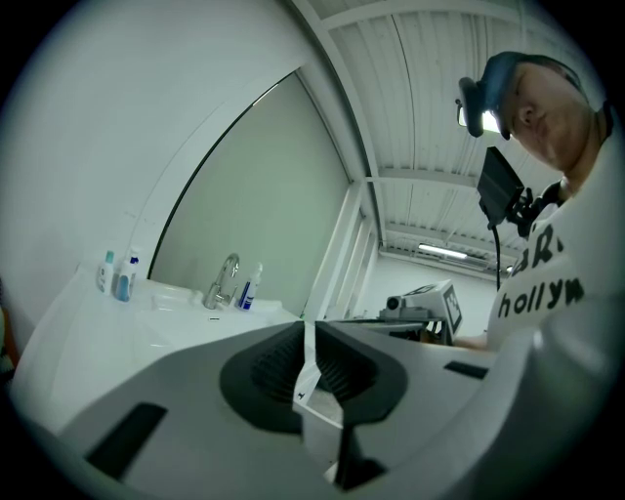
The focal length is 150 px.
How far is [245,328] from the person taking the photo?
0.549 metres

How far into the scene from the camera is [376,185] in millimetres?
2004

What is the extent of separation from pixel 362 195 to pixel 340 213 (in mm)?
684

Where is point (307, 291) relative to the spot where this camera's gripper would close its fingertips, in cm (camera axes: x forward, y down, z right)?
(151.4, 40.7, -4.6)

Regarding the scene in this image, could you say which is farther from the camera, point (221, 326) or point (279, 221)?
point (279, 221)

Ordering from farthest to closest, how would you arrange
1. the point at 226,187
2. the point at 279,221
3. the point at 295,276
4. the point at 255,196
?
the point at 295,276, the point at 279,221, the point at 255,196, the point at 226,187

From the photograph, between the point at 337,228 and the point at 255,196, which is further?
the point at 337,228

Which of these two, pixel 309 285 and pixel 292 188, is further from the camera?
pixel 309 285

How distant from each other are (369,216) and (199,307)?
9.475ft

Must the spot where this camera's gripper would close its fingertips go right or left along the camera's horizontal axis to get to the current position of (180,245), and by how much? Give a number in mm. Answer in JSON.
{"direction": "left", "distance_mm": 627}

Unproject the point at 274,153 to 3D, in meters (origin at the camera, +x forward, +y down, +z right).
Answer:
(0.878, -0.659, -0.241)

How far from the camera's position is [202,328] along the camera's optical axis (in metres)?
0.401

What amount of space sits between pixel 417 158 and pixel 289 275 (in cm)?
211.1

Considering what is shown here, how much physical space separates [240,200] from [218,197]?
0.442 ft

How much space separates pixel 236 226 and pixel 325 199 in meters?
1.028

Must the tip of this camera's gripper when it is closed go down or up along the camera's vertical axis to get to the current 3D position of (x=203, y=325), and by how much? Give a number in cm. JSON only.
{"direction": "down", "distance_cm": 21.0}

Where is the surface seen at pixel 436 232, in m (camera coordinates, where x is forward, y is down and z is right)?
(2.597, -0.387, 2.706)

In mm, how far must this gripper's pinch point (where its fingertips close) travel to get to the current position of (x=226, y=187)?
837

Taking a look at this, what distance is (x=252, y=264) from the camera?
0.950 meters

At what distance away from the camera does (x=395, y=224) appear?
120.29 inches

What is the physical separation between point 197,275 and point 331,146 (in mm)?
1687

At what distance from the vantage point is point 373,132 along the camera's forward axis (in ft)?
4.576

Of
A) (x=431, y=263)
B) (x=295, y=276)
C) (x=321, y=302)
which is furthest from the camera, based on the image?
(x=431, y=263)

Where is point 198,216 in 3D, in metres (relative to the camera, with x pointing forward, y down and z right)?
(0.612, -0.170, -0.549)

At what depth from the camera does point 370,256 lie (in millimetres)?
3236

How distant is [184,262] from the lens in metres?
0.592

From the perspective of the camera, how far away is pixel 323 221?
1.587m
